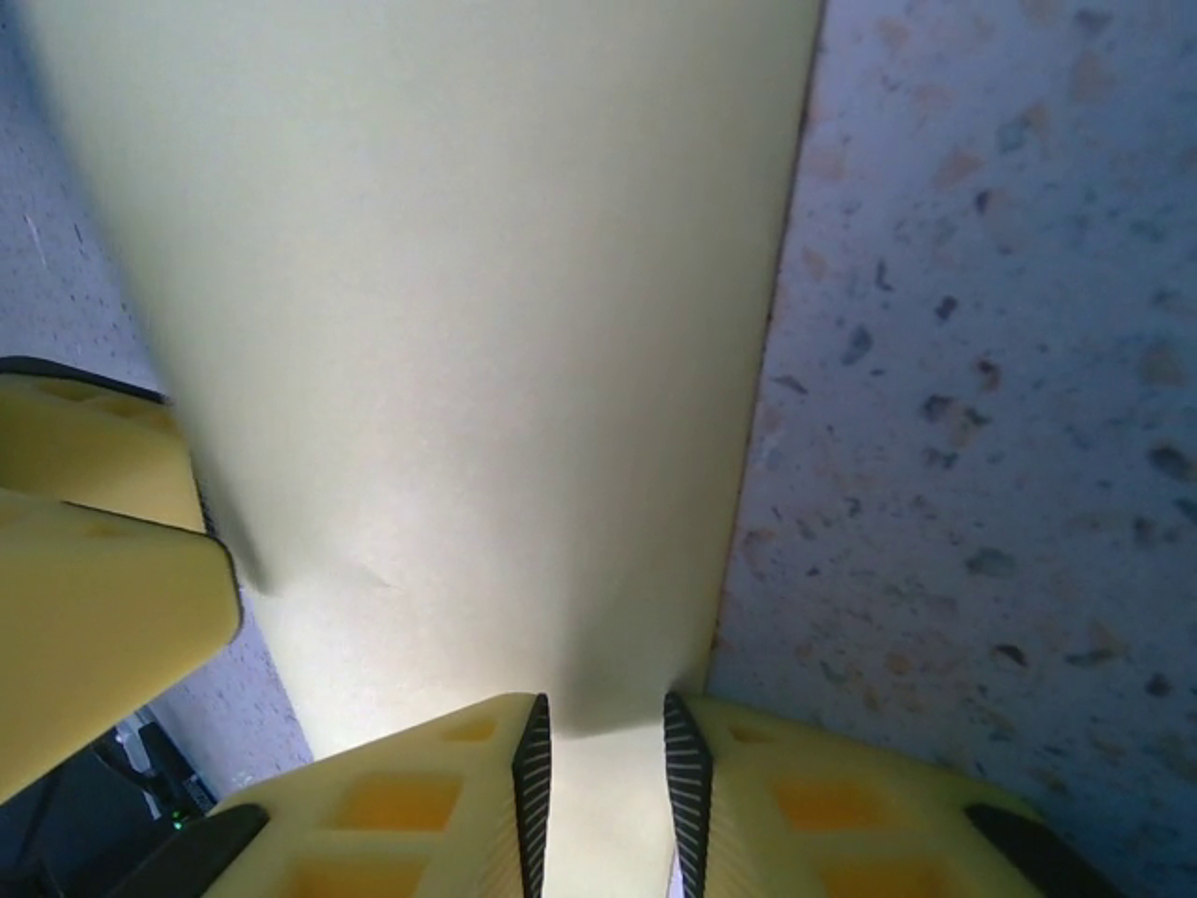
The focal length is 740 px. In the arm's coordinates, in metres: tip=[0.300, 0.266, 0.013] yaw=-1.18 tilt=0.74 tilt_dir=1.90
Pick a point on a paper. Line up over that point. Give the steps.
Paper: pixel (468, 281)
Spot straight below the gripper: (621, 720)
Offset right in the picture ≈ -0.013 m
Offset up in the picture ≈ 0.056 m
Picture right, in the arm's axes = (cos(yaw), sin(yaw)) = (cos(-1.18), sin(-1.18)) = (0.381, -0.925)
Picture up, in the arm's axes = (-sin(yaw), cos(yaw)) = (0.925, 0.381)
Move = offset right × picture right + offset up × picture up = -0.013 × (0.381, -0.925) + 0.056 × (0.925, 0.381) = (0.047, 0.033) m
Goal = tip + move = (0.300, 0.266) + (0.047, 0.033) = (0.347, 0.299) m
Distance to move = √(0.047² + 0.033²) = 0.057 m
Already lined up (within 0.02 m)? 0.057 ≥ 0.02, so no
